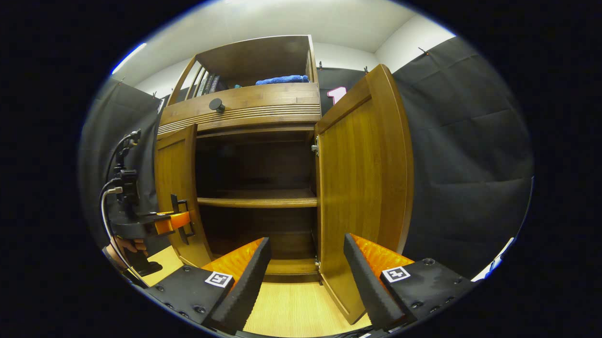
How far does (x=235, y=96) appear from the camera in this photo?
0.39m

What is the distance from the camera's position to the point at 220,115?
0.38m

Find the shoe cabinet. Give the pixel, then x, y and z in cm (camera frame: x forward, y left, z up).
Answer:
(263,111), at (38.8, 10.4, 18.0)

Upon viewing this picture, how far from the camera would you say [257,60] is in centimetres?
59.2

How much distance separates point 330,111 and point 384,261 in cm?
28.0

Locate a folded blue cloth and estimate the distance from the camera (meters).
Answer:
[282, 79], 0.428 meters

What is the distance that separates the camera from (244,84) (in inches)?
31.23

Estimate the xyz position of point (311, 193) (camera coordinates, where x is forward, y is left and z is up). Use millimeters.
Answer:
(574, -41, -107)

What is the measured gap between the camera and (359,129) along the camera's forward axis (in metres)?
0.18

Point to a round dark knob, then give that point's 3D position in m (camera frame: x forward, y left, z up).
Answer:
[216,105], at (0.340, 0.231, 0.199)

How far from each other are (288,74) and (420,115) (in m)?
0.95

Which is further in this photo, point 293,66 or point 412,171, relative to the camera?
point 293,66

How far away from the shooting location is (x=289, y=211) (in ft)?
2.60

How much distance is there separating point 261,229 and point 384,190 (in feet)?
2.61

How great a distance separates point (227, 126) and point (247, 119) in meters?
0.06

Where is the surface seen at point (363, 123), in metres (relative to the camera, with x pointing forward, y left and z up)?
(0.167, -0.075, 0.063)

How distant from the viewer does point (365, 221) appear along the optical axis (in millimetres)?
166

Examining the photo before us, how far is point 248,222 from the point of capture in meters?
0.78

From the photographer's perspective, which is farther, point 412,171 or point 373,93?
point 373,93

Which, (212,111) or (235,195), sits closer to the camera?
(212,111)
